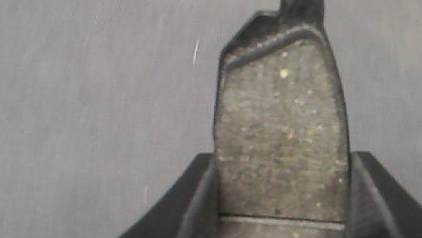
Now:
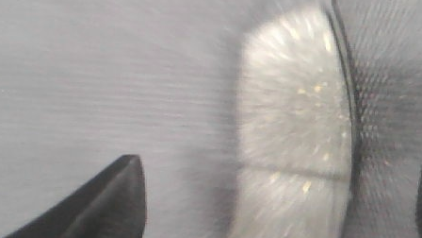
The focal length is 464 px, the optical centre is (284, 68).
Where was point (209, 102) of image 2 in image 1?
[50, 94]
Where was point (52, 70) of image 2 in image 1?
out of view
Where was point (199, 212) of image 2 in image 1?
[40, 165]
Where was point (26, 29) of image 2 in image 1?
out of view
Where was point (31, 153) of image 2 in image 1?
out of view
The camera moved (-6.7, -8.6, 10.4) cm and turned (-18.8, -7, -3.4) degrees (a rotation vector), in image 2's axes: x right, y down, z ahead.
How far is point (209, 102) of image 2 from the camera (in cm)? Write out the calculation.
Match in image 1: (50, 94)
Lens distortion: small
Without the rotation = (50, 94) rotated by (18.8, 7, 3.4) degrees = (113, -71)
Disparity in y = -71 - 102 = -173 px
Pixels from centre = -71 - 68 = -139 px
Depth = (focal length * move down - pixels from centre * move ahead) / disparity = (464 * (-8.6) - (-139) * 10.4) / (-173) = (-3990.4 - (-1445.6)) / (-173) = -2544.8 / (-173) = 14.7 cm
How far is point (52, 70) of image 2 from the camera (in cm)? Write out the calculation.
Match in image 1: out of view, so can't triangulate
Depth by eye ~ 15.1 cm
